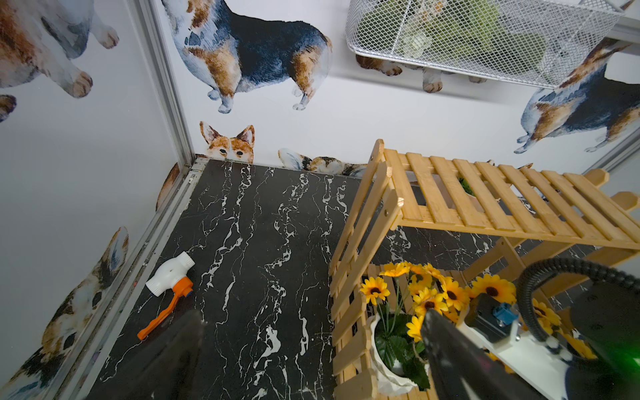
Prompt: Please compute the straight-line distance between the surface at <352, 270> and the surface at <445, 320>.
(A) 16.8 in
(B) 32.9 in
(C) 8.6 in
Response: (C) 8.6 in

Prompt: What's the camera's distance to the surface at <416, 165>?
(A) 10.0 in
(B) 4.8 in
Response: (A) 10.0 in

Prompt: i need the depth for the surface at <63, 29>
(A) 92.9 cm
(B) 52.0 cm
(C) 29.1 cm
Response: (C) 29.1 cm

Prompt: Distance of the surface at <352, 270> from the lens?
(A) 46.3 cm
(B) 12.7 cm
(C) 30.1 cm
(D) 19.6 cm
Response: (C) 30.1 cm

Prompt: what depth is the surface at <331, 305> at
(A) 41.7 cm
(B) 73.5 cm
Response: (A) 41.7 cm

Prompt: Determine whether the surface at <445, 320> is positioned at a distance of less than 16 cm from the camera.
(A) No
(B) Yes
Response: (B) Yes

